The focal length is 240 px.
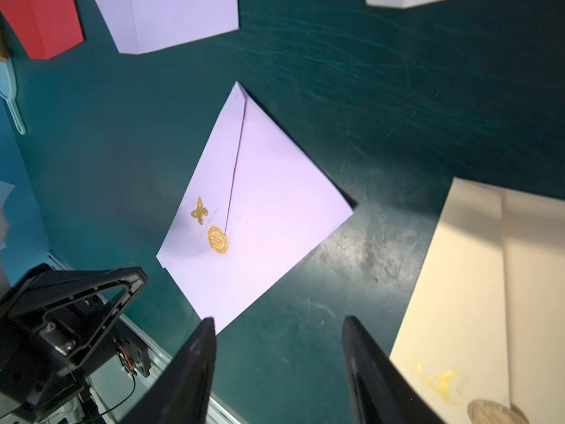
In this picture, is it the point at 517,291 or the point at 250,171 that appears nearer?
the point at 517,291

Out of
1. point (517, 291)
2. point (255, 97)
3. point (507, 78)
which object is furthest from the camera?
point (255, 97)

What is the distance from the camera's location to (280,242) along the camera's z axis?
0.17 m

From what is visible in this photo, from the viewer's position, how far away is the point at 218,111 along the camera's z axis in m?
0.17

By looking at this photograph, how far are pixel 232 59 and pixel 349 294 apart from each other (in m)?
0.16

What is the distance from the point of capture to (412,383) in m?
0.16

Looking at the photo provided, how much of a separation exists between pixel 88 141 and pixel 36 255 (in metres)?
0.47

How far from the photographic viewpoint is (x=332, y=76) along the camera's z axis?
0.397 feet

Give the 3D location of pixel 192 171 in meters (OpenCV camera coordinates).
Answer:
(-0.078, -0.033, 0.200)

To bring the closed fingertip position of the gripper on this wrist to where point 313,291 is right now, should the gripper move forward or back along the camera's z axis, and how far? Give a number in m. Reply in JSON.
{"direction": "forward", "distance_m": 0.075}

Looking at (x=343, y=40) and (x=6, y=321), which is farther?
(x=6, y=321)

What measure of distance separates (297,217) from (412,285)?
0.243 feet

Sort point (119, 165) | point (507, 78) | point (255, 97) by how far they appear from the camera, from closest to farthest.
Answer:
point (507, 78), point (255, 97), point (119, 165)

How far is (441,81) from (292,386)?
0.779 feet

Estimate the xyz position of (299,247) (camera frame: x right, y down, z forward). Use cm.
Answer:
(1.2, 2.2, 16.7)

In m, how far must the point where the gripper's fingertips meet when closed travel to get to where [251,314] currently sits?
0.13

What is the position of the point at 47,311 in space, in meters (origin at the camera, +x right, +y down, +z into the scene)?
(-0.168, 0.066, 0.168)

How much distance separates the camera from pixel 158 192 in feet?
0.78

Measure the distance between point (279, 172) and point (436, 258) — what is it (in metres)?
0.10

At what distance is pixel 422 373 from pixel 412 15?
0.580 feet

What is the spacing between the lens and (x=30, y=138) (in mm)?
408

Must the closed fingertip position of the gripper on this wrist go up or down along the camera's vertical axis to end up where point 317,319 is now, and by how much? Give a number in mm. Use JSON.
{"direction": "down", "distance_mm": 28}

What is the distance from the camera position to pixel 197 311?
0.888 ft

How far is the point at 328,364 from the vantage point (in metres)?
0.19

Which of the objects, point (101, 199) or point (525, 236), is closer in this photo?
point (525, 236)

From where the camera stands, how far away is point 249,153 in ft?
0.54

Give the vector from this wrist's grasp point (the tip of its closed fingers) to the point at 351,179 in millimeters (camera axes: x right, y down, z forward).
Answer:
(41, -63, 36)
